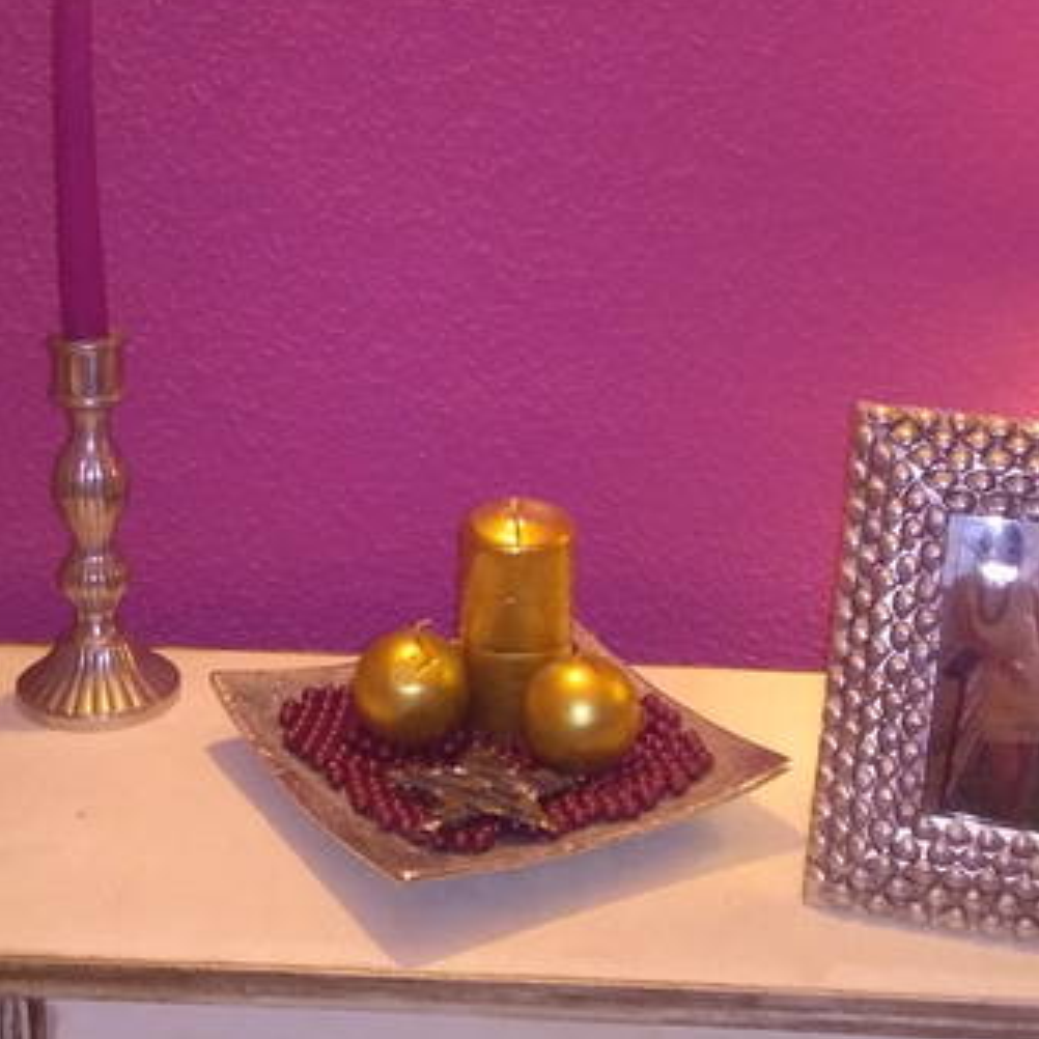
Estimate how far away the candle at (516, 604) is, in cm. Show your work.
Edge pixels: (513, 497), (513, 740)
Actual span ≈ 12.8 cm
Apparent span = 740 - 497 = 243 px
Focal length ≈ 1990 px
Depth = focal length × actual span / apparent span = 1990 × 12.8 / 243 = 104.8 cm
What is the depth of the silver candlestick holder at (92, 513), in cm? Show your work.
Edge pixels: (100, 339), (97, 729)
Actual span ≈ 21.4 cm
Apparent span = √((100 - 97)² + (729 - 339)²) = 390 px
Depth = focal length × actual span / apparent span = 1990 × 21.4 / 390 = 109.2 cm
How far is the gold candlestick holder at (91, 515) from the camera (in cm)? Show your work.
Edge pixels: (98, 338), (98, 729)
Actual span ≈ 21.5 cm
Apparent span = 729 - 338 = 391 px
Depth = focal length × actual span / apparent span = 1990 × 21.5 / 391 = 109.4 cm
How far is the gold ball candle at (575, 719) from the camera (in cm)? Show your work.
Edge pixels: (521, 712), (644, 712)
Actual span ≈ 6.4 cm
Apparent span = 644 - 521 = 123 px
Depth = focal length × actual span / apparent span = 1990 × 6.4 / 123 = 103.5 cm
